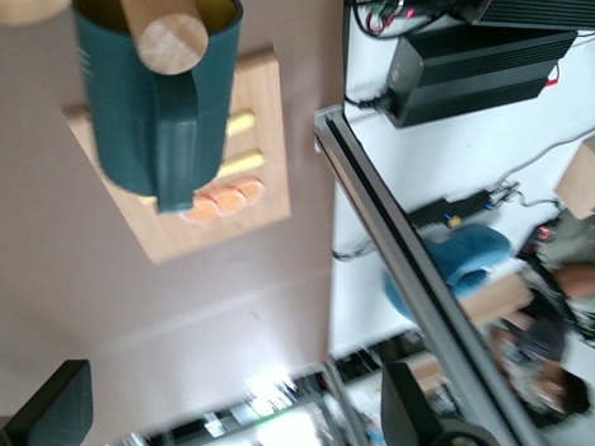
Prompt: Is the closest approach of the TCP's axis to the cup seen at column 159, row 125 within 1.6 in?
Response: No

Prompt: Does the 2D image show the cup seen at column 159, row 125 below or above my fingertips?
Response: Above

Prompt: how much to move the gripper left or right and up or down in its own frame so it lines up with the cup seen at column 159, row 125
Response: 1.2 in left and 3.5 in up

